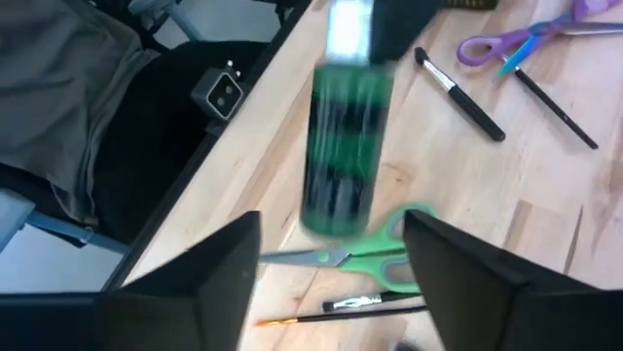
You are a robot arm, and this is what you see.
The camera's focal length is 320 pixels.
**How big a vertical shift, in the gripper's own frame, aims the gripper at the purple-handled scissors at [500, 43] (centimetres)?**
It's 6.7 cm up.

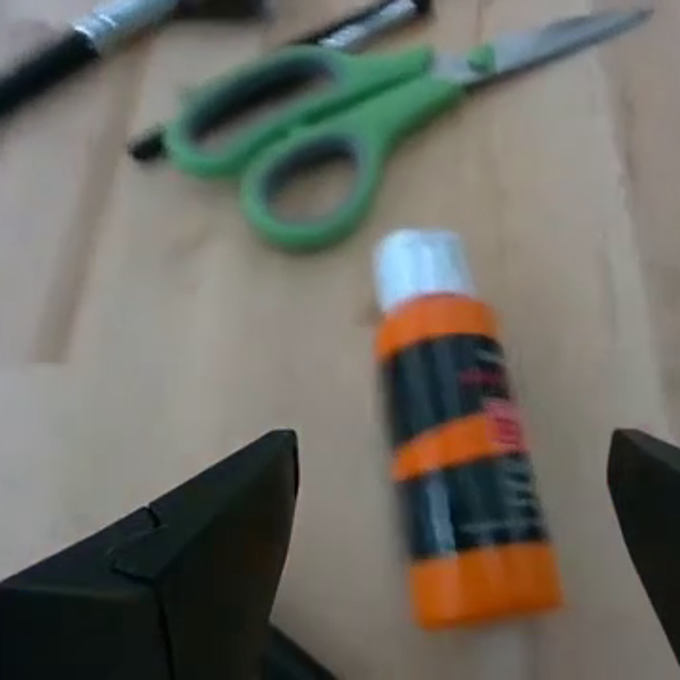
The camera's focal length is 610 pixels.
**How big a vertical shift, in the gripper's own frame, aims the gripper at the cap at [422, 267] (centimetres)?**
It's 2.0 cm up.

